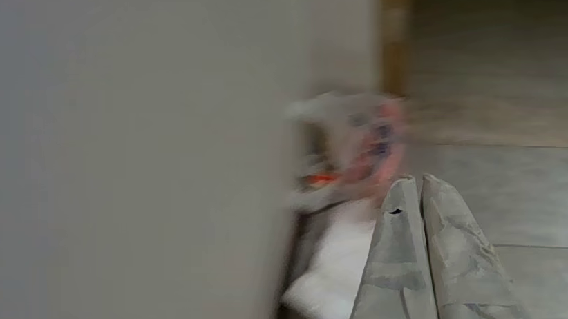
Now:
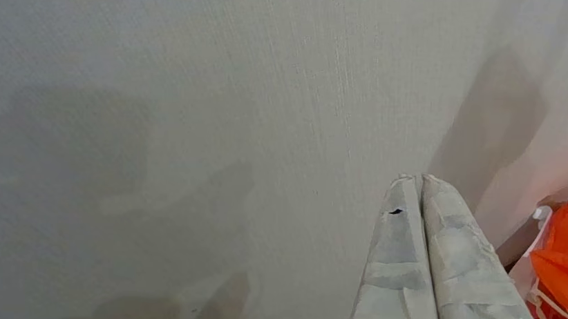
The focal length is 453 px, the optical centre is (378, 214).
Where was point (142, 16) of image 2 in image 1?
out of view
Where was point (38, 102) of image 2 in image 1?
out of view
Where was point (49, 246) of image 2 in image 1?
out of view
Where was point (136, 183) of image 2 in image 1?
out of view
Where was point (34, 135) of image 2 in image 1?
out of view
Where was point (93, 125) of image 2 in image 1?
out of view
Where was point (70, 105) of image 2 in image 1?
out of view
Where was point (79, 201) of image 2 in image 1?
out of view
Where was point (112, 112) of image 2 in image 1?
out of view
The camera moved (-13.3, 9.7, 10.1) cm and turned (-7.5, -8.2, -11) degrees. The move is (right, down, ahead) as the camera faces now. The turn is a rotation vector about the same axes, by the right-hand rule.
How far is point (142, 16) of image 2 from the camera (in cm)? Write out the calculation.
Match in image 1: out of view, so can't triangulate
Estimated depth: about 17.8 cm
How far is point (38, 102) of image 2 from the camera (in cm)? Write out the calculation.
Match in image 1: out of view, so can't triangulate
Estimated depth: about 18.3 cm
